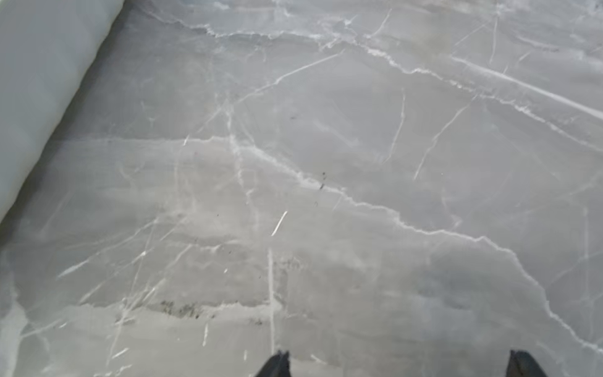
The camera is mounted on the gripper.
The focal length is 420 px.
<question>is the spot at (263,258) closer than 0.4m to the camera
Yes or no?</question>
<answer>yes</answer>
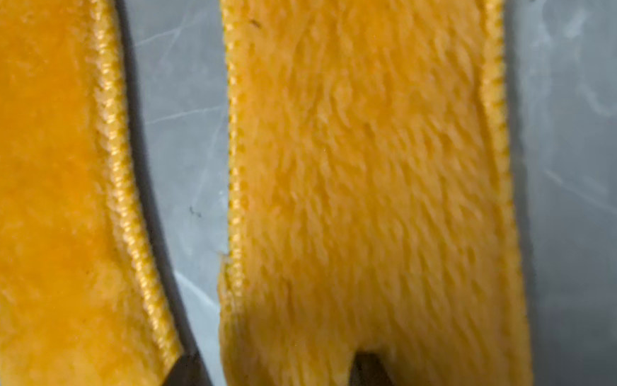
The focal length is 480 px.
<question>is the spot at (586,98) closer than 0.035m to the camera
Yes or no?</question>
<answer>no</answer>
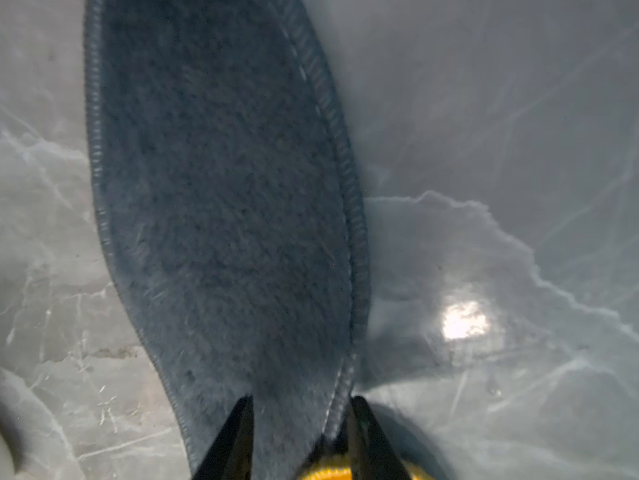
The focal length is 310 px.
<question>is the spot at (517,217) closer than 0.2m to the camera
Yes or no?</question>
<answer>yes</answer>
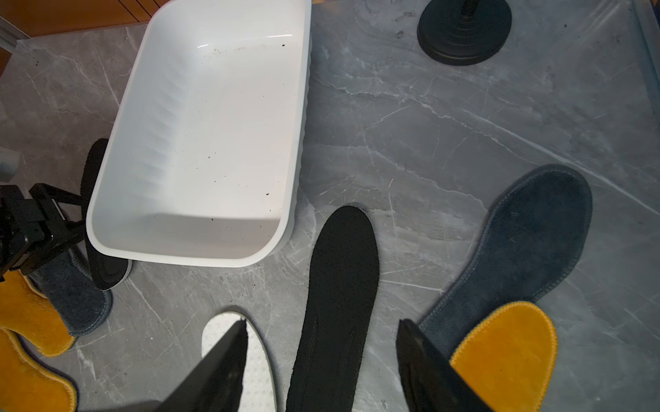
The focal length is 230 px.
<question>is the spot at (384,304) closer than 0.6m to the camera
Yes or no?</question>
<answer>yes</answer>
